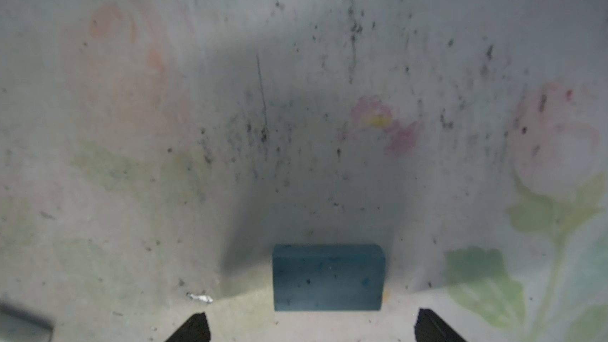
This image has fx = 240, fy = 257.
What depth would a depth sensor at the camera report for the blue eraser near (323, 277)? Answer: Approx. 10 centimetres.
